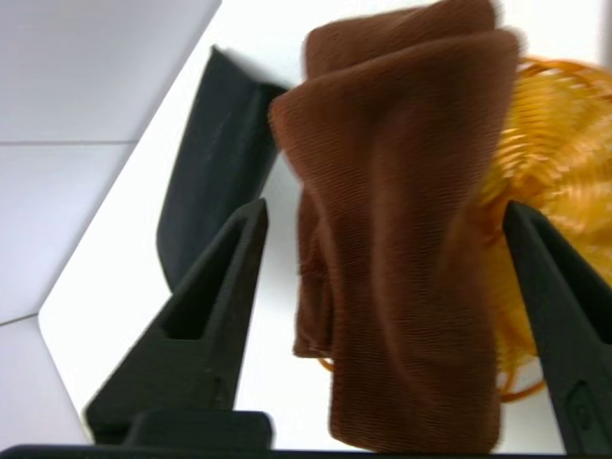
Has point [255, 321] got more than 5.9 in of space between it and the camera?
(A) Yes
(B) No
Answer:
(A)
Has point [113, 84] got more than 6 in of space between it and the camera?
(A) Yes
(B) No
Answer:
(A)
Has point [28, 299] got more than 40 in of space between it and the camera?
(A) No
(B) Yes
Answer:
(A)
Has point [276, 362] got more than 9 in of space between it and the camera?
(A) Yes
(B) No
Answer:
(A)
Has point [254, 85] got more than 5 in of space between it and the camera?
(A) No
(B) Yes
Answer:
(B)
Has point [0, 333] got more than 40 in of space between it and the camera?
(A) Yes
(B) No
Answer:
(B)
